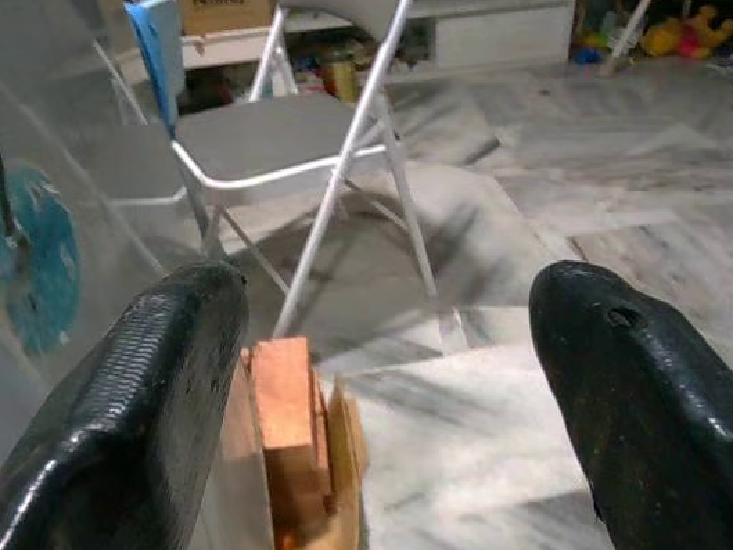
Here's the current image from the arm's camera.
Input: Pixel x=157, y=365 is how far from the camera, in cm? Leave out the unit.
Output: 6.4
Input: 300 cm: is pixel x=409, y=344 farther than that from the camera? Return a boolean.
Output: false
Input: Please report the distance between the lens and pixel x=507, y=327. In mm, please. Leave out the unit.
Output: 1153
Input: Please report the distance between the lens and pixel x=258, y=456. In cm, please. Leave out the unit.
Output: 69.5
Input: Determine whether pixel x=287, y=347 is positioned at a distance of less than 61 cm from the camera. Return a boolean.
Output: false
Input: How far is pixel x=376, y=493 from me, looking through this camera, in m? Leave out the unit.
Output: 0.898
